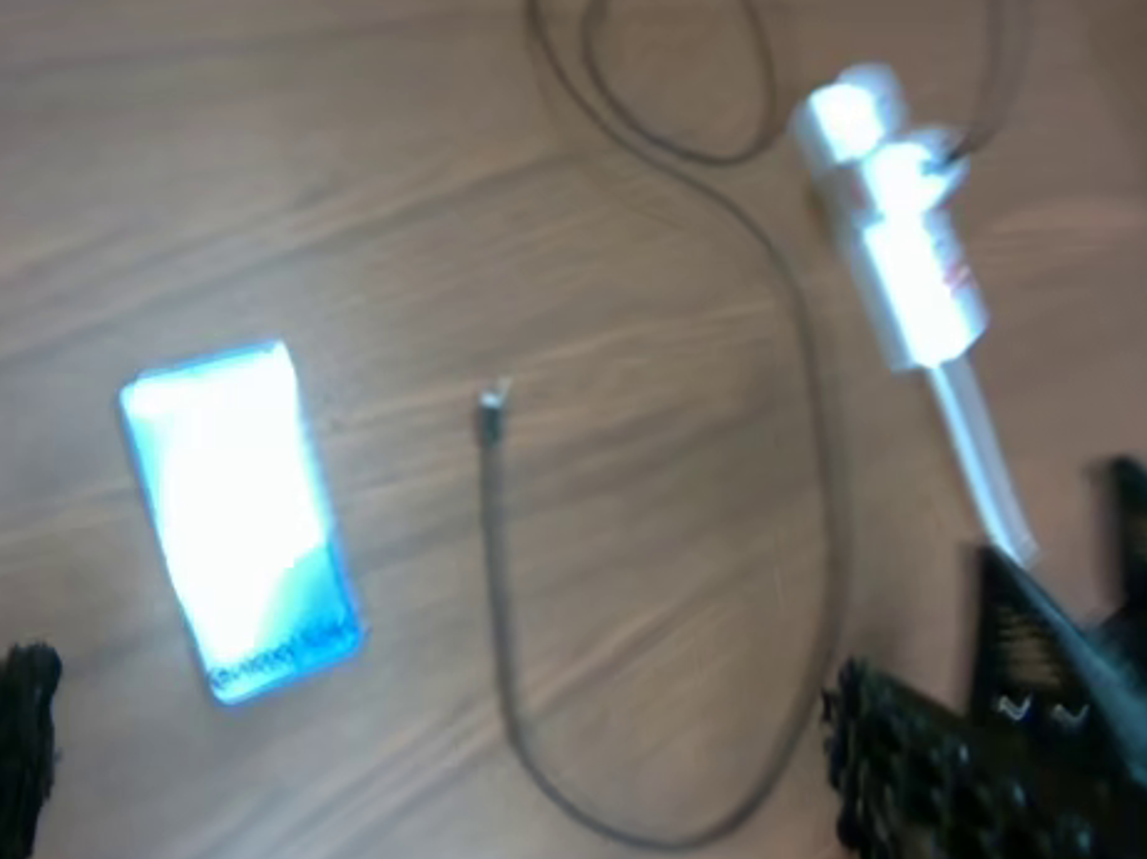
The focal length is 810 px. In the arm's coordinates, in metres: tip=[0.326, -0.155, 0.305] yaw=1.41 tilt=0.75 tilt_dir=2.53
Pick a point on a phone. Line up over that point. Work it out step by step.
Phone: pixel (212, 409)
Going straight down, the gripper lands at: (203, 618)
Offset right in the image ≈ -0.003 m
Offset up in the image ≈ 0.099 m
Image right, in the arm's axes = (cos(yaw), sin(yaw)) = (cos(1.41), sin(1.41)) = (0.160, 0.987)
Image up, in the arm's axes = (-sin(yaw), cos(yaw)) = (-0.987, 0.160)
Move = offset right * image right + offset up * image up = -0.003 * (0.160, 0.987) + 0.099 * (-0.987, 0.160) = (-0.098, 0.013) m
Target = tip + move = (0.326, -0.155) + (-0.098, 0.013) = (0.228, -0.142) m
Length of the move = sqrt((-0.098)^2 + 0.013^2) = 0.099 m
Already lined up (within 0.02 m)? 0.099 >= 0.02, so no
